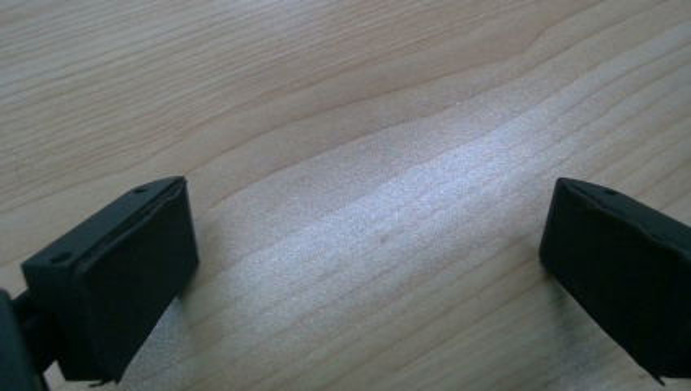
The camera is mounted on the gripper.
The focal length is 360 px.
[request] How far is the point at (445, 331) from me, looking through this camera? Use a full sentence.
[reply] The depth at the point at (445, 331) is 0.090m.
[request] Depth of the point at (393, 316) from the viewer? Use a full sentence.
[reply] From the viewpoint of this photo, the point at (393, 316) is 0.091m away.
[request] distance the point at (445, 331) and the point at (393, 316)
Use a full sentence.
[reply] Between the point at (445, 331) and the point at (393, 316), the distance is 0.014m.
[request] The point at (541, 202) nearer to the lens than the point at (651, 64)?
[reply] Yes
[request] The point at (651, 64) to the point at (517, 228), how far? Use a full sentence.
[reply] The estimated distance from the point at (517, 228) to the point at (651, 64) is 0.086m.
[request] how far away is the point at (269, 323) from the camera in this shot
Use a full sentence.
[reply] The point at (269, 323) lies at roughly 0.090m from the camera.
